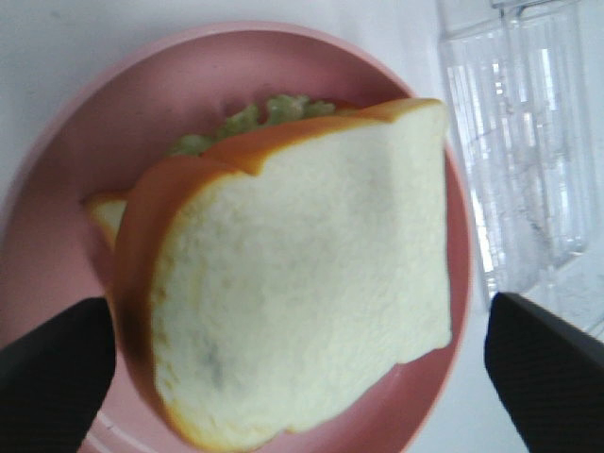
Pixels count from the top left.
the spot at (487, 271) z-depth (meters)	0.295
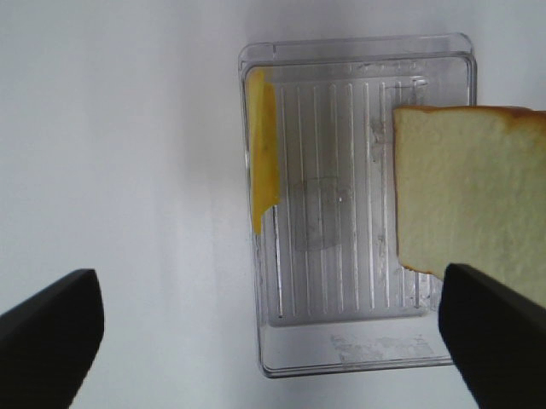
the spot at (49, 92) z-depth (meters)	0.278
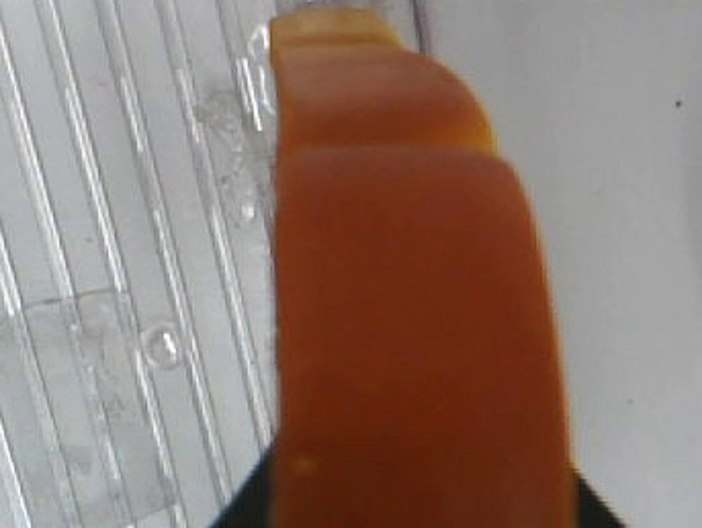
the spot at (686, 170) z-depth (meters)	0.190
